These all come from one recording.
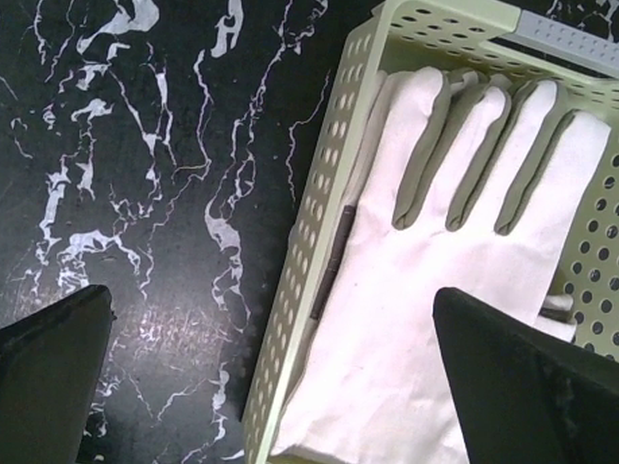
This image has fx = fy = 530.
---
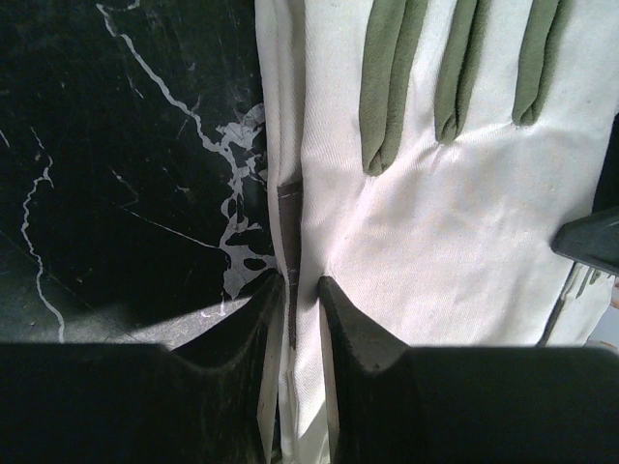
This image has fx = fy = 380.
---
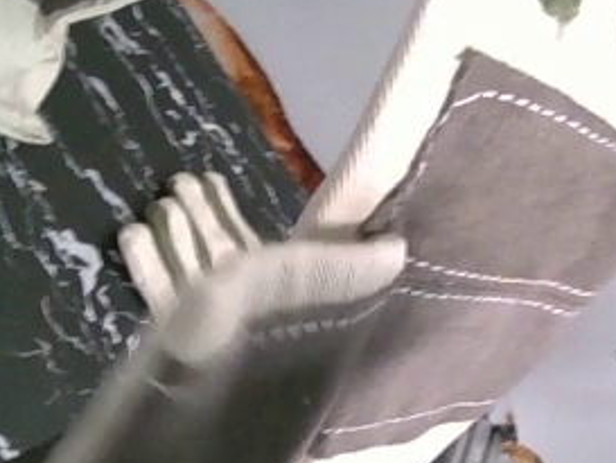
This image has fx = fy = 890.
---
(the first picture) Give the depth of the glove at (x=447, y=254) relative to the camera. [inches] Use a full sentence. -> The distance from the camera to the glove at (x=447, y=254) is 12.7 inches.
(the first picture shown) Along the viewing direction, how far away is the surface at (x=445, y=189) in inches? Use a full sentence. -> By my estimate, the surface at (x=445, y=189) is 12.0 inches from the camera.
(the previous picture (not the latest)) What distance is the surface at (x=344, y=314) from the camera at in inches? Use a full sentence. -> The z-distance from the camera to the surface at (x=344, y=314) is 3.9 inches.
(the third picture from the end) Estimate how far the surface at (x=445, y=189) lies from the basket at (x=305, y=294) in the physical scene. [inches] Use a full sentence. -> The distance separating the basket at (x=305, y=294) and the surface at (x=445, y=189) is roughly 4.2 inches.
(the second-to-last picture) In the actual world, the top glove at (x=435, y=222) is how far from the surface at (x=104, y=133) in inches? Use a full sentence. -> The distance separating the top glove at (x=435, y=222) and the surface at (x=104, y=133) is roughly 4.8 inches.
